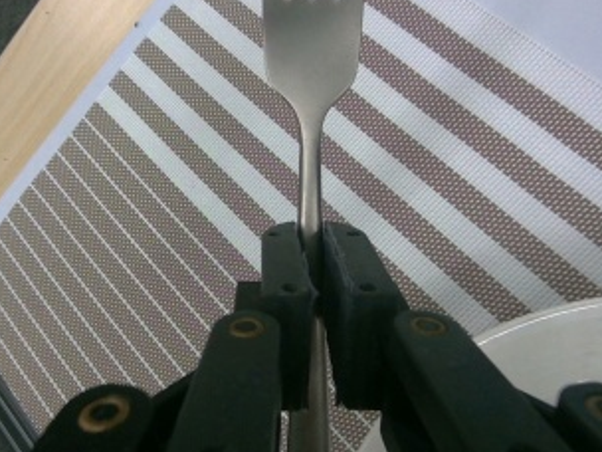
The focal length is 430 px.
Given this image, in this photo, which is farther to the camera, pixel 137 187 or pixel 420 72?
pixel 137 187

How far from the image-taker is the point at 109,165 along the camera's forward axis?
9.12 inches

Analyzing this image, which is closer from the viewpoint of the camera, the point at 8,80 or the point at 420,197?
the point at 420,197

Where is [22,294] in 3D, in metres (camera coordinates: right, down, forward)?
(-0.163, 0.040, 0.241)

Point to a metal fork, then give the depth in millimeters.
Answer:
(311, 50), 90 millimeters

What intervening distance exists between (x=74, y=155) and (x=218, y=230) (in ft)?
0.338

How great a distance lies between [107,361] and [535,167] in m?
0.223

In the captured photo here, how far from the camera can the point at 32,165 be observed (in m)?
0.248

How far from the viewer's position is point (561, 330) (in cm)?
13.7

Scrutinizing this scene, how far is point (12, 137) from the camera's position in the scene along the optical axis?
0.262 metres

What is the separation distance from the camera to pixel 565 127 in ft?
0.576

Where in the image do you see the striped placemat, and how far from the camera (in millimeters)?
(153, 219), 221 millimeters

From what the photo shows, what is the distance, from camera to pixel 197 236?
214 mm

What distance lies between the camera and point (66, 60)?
25.5 centimetres

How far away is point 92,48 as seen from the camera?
0.817ft

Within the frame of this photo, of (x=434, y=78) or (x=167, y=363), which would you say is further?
(x=167, y=363)

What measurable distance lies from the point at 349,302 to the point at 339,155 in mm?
132

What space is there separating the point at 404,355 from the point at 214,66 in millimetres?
195

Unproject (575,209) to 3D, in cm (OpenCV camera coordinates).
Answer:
(10.6, -0.7, 17.2)
